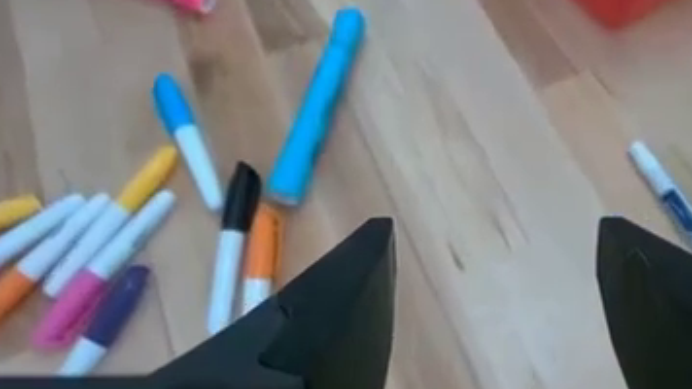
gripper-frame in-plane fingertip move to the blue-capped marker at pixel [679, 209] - 112 mm to the right / 93 mm down
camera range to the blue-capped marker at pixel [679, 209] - 318 mm
